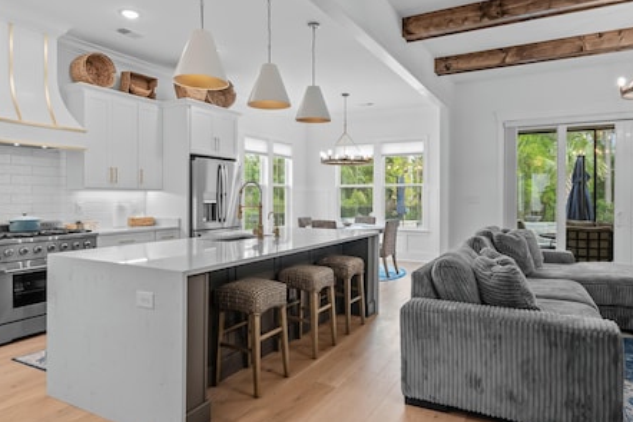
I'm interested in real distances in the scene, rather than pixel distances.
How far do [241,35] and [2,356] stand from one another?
3471 mm

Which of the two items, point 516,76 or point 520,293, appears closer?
point 520,293

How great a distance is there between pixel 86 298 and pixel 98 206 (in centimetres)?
282

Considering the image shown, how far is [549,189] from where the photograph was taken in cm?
620

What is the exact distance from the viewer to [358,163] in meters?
7.43

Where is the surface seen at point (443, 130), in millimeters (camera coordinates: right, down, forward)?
(1858, -1181, 6464)

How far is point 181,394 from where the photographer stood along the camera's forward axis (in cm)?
220

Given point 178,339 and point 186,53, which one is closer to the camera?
point 178,339

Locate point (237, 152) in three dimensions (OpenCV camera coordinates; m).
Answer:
(-1.09, -0.81, 6.07)

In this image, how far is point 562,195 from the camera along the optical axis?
605 centimetres

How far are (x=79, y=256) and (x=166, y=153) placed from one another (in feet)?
9.96

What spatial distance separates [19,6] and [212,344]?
3.31 metres

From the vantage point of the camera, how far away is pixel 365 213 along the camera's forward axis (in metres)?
8.77

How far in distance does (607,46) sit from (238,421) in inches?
208

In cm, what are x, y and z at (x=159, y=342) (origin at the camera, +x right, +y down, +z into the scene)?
(-78, 65, 224)

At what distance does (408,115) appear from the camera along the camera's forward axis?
816cm

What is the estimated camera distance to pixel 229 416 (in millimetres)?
2509

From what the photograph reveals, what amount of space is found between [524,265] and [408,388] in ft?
7.09

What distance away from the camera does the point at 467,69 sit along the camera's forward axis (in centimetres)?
565

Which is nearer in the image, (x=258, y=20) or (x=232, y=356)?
(x=232, y=356)

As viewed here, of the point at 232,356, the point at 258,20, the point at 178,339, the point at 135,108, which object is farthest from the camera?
the point at 135,108

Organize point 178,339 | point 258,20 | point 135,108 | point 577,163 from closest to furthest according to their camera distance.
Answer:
1. point 178,339
2. point 258,20
3. point 135,108
4. point 577,163

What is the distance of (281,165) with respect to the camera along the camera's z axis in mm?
8683
